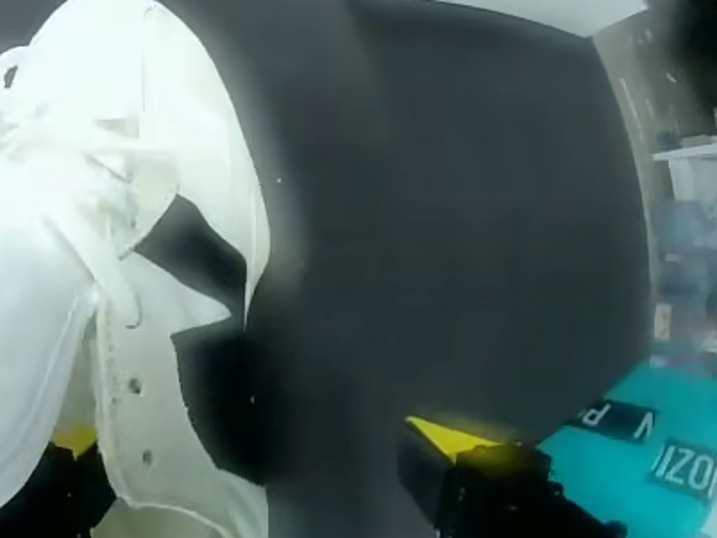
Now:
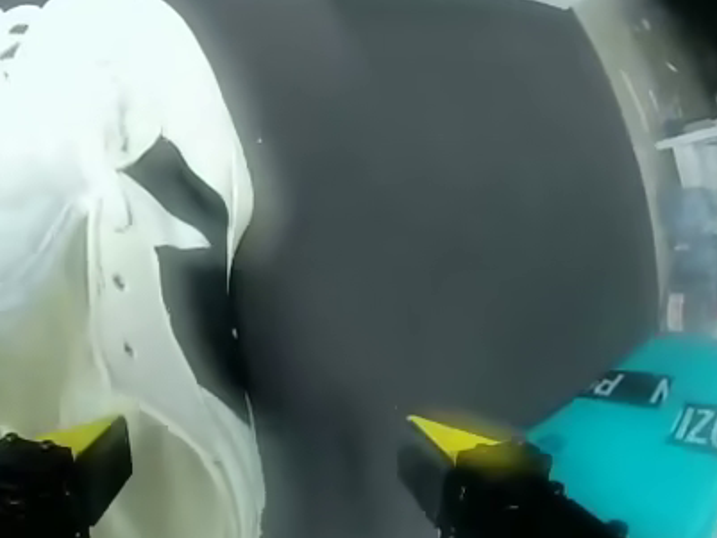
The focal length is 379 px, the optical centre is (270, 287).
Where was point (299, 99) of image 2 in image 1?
[322, 131]
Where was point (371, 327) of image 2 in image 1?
[380, 364]
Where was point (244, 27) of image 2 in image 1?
[267, 48]
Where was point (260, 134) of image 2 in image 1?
[281, 168]
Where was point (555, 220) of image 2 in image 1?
[559, 256]
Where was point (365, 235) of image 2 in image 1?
[380, 274]
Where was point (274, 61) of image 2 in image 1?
[297, 88]
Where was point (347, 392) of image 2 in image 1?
[354, 423]
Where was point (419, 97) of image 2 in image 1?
[440, 132]
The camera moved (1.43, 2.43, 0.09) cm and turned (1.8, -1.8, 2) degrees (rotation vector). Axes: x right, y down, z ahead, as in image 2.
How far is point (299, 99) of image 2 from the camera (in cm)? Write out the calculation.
In image 1: (322, 131)
Lens distortion: too large to triangulate
Depth by eye ≈ 18.4 cm
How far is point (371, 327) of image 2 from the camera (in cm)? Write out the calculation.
In image 1: (380, 364)
Lens distortion: small
Corrected for the turn = (380, 364) rotated by (-1.8, 1.8, -2) degrees = (397, 373)
Disparity in y = 373 − 327 = 46 px
Pixels from centre = 373 − 287 = 86 px
Depth = (focal length × move down − pixels from centre × move ahead) ÷ disparity = (379 × 2.43 − 86 × 0.09) ÷ 46 = (920.97 − 7.74) ÷ 46 = 913.23 ÷ 46 = 19.9 cm
